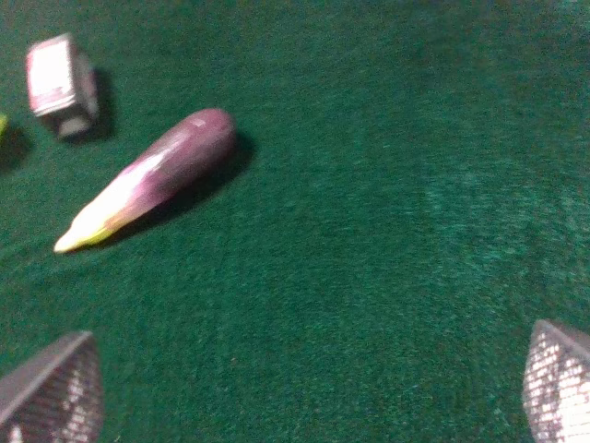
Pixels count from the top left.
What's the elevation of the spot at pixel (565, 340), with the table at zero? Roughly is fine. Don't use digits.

thirty-two centimetres

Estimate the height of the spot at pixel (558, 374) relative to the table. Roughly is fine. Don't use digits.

thirty-one centimetres

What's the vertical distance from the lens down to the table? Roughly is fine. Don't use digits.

forty-two centimetres

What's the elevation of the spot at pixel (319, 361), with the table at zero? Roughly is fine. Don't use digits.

zero centimetres

